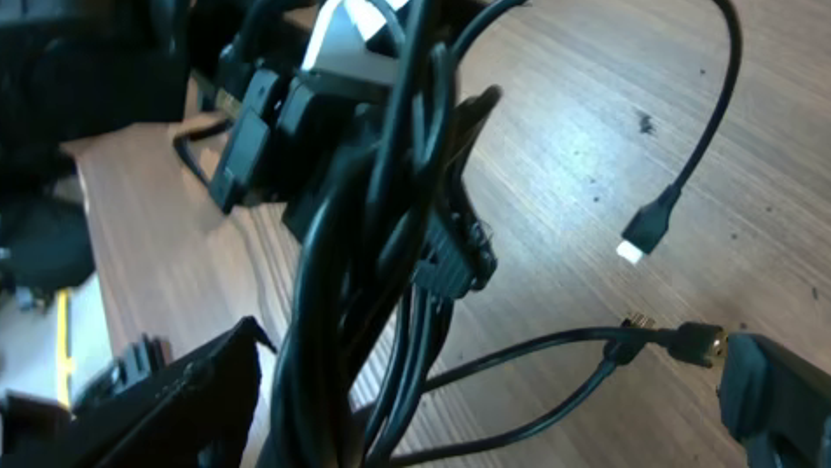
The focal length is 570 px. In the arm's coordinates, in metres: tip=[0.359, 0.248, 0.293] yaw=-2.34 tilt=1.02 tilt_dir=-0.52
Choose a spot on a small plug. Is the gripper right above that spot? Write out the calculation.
Small plug: at (631, 250)
Spot straight below the gripper: (684, 458)
Offset right in the image ≈ -0.018 m
Offset up in the image ≈ 0.133 m
Image right, in the arm's axes = (cos(yaw), sin(yaw)) = (cos(-2.34), sin(-2.34)) = (-0.696, -0.718)
Image up, in the arm's axes = (-sin(yaw), cos(yaw)) = (0.718, -0.696)
Move = offset right · image right + offset up · image up = -0.018 · (-0.696, -0.718) + 0.133 · (0.718, -0.696) = (0.108, -0.080) m
Target = tip + move = (0.359, 0.248) + (0.108, -0.080) = (0.467, 0.168) m
Distance to move = √(0.108² + (-0.080)²) = 0.134 m
Lined up (within 0.02 m)? 0.134 ≥ 0.02, so no
